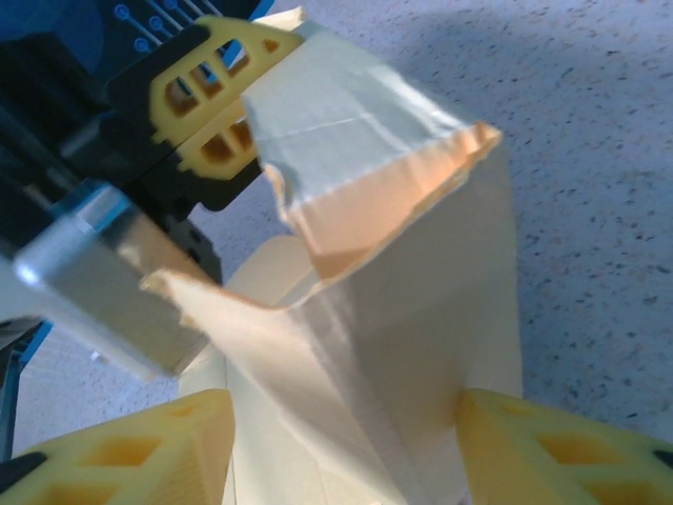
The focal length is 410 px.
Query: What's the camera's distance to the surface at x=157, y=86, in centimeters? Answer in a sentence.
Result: From the lens, the surface at x=157, y=86 is about 12.7 cm away.
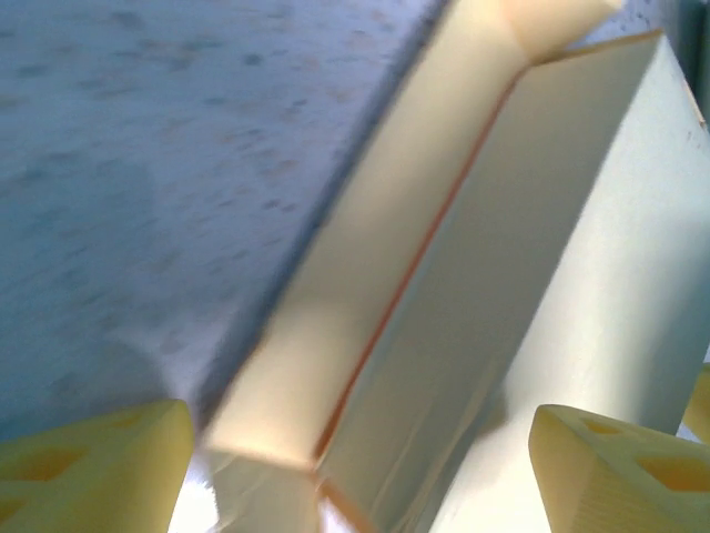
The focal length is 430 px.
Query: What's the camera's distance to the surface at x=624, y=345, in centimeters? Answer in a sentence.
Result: From the lens, the surface at x=624, y=345 is about 12.4 cm away.
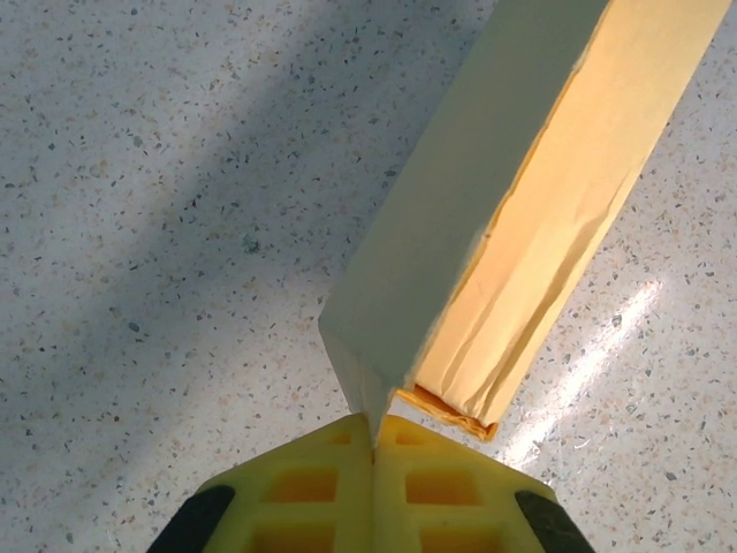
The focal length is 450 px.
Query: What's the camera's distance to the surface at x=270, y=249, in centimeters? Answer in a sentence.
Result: From the lens, the surface at x=270, y=249 is about 20.6 cm away.
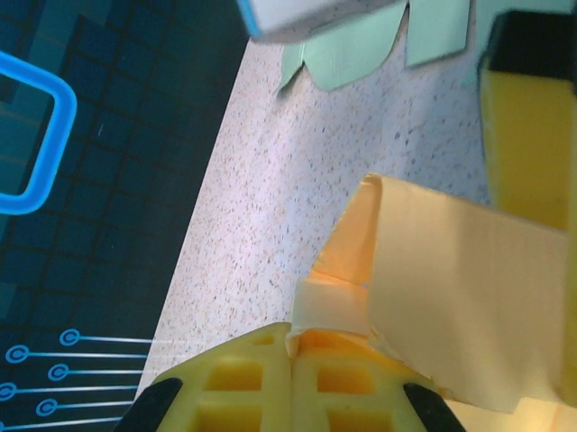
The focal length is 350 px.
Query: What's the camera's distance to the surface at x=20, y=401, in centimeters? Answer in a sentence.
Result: From the lens, the surface at x=20, y=401 is about 33.8 cm away.
